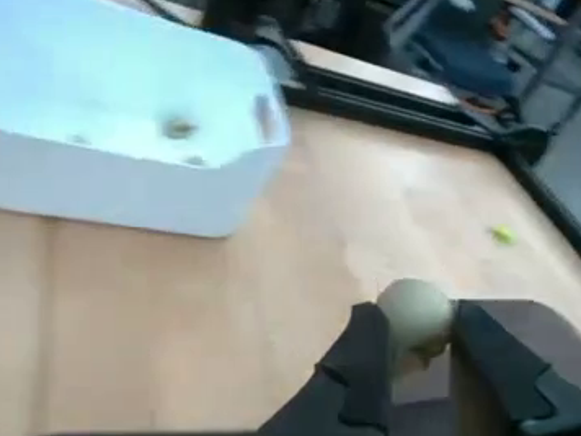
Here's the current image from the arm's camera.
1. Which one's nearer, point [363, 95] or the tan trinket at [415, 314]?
tan trinket at [415, 314]
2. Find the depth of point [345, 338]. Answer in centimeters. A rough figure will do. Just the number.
8
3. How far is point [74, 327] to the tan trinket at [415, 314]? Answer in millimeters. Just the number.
222
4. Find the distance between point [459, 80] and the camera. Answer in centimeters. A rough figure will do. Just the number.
232
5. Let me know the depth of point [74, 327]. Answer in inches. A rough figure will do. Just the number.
11
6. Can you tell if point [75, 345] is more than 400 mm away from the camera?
No
